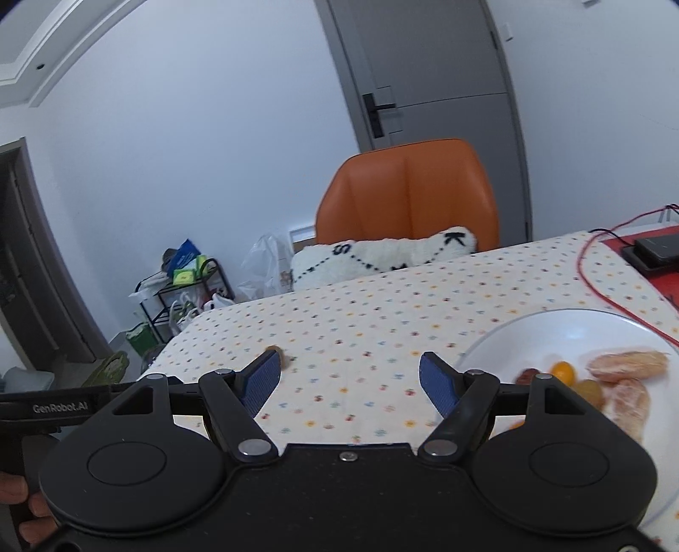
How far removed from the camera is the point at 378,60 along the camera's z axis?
128.8cm

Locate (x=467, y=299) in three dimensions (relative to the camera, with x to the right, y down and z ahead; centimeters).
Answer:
(14.4, 2.2, 36.4)

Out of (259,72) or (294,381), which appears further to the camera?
(259,72)

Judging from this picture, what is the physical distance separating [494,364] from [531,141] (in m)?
1.553

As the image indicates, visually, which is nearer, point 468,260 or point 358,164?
point 468,260

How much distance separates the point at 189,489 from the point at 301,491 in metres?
0.020

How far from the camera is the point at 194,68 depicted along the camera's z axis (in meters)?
1.319

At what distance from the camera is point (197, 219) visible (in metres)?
1.730

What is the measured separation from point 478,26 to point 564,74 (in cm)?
65.3

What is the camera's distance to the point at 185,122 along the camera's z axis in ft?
4.808

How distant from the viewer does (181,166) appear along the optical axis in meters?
1.584

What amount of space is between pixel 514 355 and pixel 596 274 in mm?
211

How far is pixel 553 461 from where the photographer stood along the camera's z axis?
0.147ft

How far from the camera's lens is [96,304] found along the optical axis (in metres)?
2.053

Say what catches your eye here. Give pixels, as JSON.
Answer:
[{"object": "red mat", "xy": [663, 284]}]

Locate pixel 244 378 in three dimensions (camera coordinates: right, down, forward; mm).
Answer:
(-35, 33, 98)

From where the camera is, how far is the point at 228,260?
1.845m
